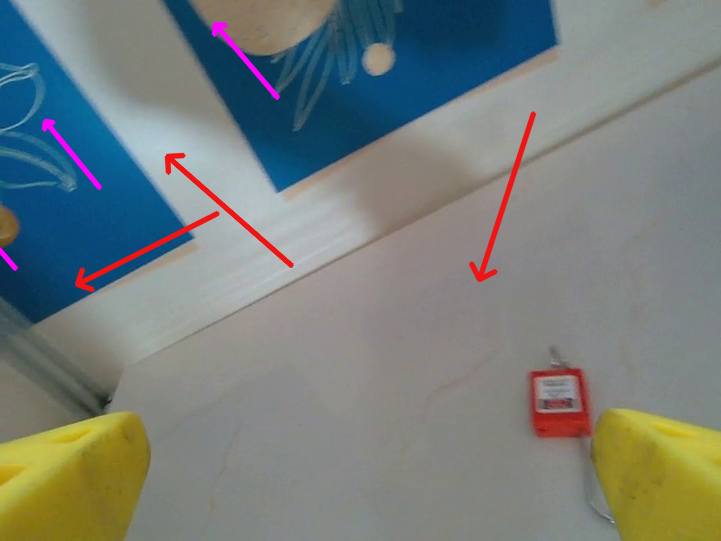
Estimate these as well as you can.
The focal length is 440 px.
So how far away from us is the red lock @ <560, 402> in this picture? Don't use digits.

three hundred thirteen millimetres

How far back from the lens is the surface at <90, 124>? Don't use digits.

four hundred ninety-four millimetres

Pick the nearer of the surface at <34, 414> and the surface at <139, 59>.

the surface at <139, 59>

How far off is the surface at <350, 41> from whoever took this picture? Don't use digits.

five hundred fourteen millimetres

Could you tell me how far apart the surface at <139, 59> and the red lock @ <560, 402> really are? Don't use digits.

five hundred twenty-six millimetres

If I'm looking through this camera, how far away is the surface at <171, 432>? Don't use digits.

five hundred millimetres

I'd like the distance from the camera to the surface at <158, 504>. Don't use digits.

four hundred twenty-six millimetres

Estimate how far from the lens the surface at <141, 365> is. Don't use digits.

six hundred forty-one millimetres

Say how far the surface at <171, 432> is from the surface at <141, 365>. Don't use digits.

one hundred eighty-two millimetres

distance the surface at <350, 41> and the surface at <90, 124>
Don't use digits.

three hundred eleven millimetres

